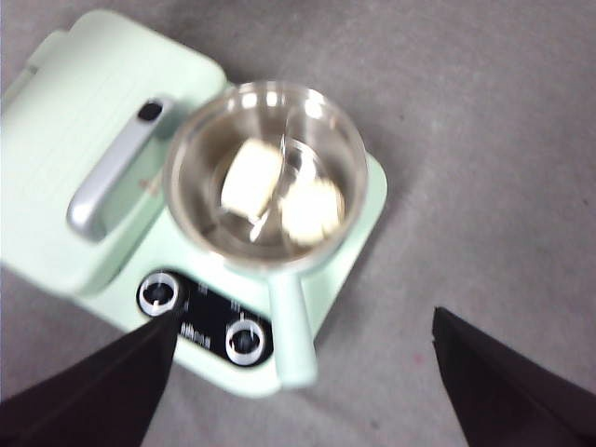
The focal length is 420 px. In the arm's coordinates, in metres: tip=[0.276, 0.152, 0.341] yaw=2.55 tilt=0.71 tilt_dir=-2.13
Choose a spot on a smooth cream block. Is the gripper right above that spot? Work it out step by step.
Smooth cream block: pixel (252, 180)
Where the gripper would land: (311, 350)
Gap right in the image ≈ -0.047 m
Gap up in the image ≈ 0.127 m
Image right, in the arm's axes = (cos(yaw), sin(yaw)) = (cos(2.55), sin(2.55)) = (-0.830, 0.558)
Image up, in the arm's axes = (-sin(yaw), cos(yaw)) = (-0.558, -0.830)
Move = gap right × image right + gap up × image up = -0.047 × (-0.830, 0.558) + 0.127 × (-0.558, -0.830) = (-0.032, -0.132) m
Goal = tip + move = (0.276, 0.152) + (-0.032, -0.132) = (0.244, 0.020) m
Length of the move = √((-0.032)² + (-0.132)²) = 0.136 m
Lined up (within 0.02 m)? 0.136 ≥ 0.02, so no
